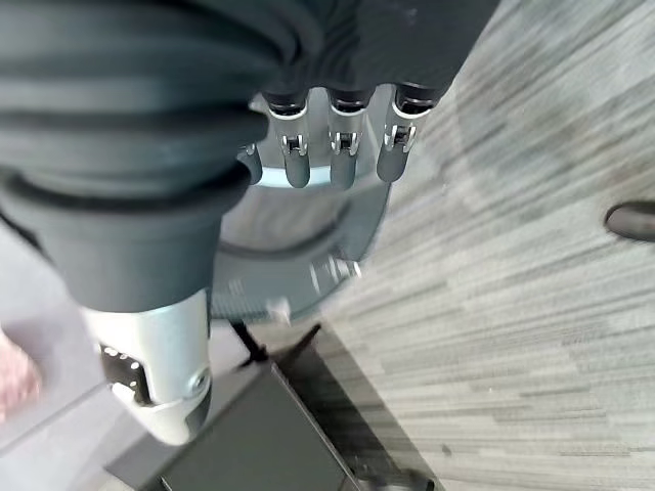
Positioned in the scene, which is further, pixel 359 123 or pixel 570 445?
pixel 570 445

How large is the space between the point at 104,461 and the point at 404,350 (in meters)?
0.880

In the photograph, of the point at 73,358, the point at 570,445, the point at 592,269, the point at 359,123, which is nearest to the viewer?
the point at 359,123

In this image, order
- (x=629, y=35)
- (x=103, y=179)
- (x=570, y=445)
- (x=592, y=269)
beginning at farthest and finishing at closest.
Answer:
1. (x=570, y=445)
2. (x=592, y=269)
3. (x=629, y=35)
4. (x=103, y=179)

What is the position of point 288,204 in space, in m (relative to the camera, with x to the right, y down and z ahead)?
(-0.017, -0.042, 0.234)

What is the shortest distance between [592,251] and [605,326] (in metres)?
0.145

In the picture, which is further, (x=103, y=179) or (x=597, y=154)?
(x=597, y=154)

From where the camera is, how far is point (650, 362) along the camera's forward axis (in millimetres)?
539

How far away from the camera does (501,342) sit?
67.8cm

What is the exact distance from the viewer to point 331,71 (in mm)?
86

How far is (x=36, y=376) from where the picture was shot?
852mm

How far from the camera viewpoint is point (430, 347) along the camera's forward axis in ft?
2.591

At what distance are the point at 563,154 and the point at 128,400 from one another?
2.027 feet

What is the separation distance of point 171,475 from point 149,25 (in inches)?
28.57

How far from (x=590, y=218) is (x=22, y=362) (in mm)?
1268

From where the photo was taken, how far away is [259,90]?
0.064 m

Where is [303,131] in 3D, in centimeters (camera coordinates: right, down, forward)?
(-0.4, -6.2, 15.3)

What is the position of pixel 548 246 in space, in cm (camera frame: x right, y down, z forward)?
(40.1, -2.8, 55.0)

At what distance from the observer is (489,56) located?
0.484m

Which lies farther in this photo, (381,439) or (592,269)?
(381,439)

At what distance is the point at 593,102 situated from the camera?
1.454ft

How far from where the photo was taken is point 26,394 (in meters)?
0.825

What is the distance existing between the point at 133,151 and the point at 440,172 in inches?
24.61
